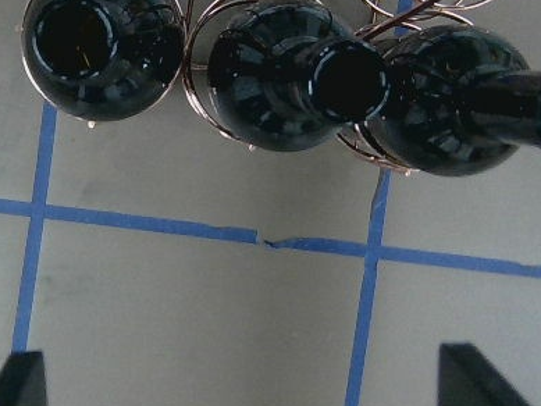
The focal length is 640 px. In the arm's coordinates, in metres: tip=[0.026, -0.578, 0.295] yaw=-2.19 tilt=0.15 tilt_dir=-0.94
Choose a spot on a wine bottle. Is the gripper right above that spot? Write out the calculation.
Wine bottle: at (466, 102)
Spot straight below the gripper: (189, 226)
Error right in the image ≈ 0.107 m
Error up in the image ≈ 0.070 m
Image right, in the arm's axes = (cos(yaw), sin(yaw)) = (cos(-2.19), sin(-2.19)) = (-0.580, -0.814)
Image up, in the arm's axes = (-sin(yaw), cos(yaw)) = (0.814, -0.580)
Move = error right × image right + error up × image up = 0.107 × (-0.580, -0.814) + 0.070 × (0.814, -0.580) = (-0.005, -0.128) m
Target = tip + move = (0.026, -0.578) + (-0.005, -0.128) = (0.021, -0.706) m
Distance to move = √((-0.005)² + (-0.128)²) = 0.128 m
Lined up (within 0.02 m)? 0.128 ≥ 0.02, so no
